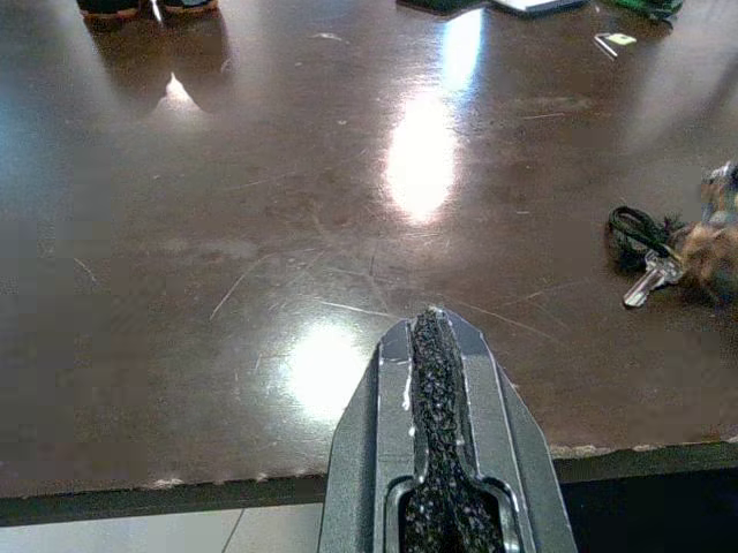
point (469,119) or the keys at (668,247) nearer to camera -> keys at (668,247)
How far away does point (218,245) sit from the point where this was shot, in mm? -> 240
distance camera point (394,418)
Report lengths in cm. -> 7.8
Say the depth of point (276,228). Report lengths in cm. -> 25.0
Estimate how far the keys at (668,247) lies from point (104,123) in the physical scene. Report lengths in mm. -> 362
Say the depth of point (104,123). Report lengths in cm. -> 33.6
